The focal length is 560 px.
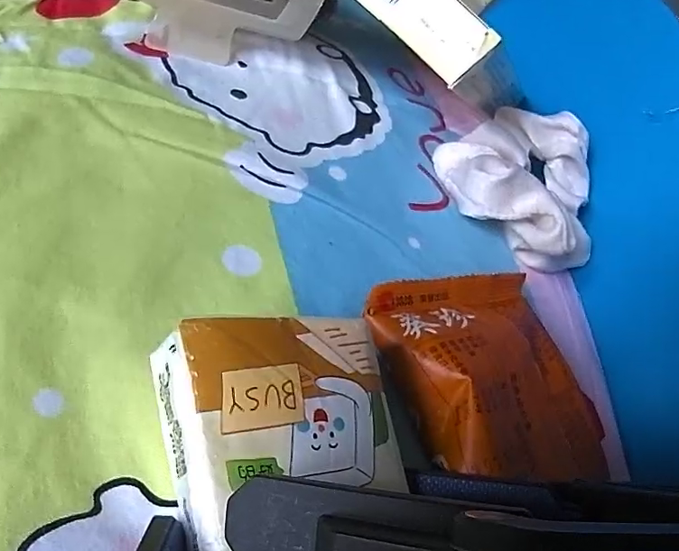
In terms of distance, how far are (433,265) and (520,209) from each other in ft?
0.148

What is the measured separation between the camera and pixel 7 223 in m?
0.129

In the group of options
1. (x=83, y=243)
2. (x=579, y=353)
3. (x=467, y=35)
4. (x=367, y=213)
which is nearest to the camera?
(x=83, y=243)

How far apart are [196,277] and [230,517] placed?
0.076 m

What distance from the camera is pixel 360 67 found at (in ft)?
0.866

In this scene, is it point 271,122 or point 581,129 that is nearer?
point 271,122

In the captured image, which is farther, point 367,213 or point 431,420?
point 367,213

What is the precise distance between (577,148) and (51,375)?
23.8 centimetres

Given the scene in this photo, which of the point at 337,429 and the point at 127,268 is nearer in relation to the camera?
the point at 337,429

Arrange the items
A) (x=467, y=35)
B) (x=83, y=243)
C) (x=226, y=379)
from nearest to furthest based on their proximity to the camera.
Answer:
(x=226, y=379), (x=83, y=243), (x=467, y=35)

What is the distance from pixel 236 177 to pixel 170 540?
117 millimetres

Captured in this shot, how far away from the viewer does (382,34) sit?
30.1cm

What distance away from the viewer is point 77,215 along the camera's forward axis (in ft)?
0.463

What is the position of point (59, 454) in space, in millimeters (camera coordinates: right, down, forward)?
(-62, 38, 107)

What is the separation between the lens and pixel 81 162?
0.497 feet

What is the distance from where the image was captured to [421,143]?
253 mm

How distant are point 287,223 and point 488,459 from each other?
3.73 inches

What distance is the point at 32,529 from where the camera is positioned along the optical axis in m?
0.095

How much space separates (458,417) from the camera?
5.98 inches

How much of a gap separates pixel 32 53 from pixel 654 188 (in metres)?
0.262

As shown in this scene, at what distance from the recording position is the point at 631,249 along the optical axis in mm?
241

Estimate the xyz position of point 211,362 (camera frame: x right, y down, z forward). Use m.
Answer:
(-0.026, 0.018, 0.111)

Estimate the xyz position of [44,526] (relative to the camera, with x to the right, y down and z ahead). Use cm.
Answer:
(-6.3, 5.1, 9.7)
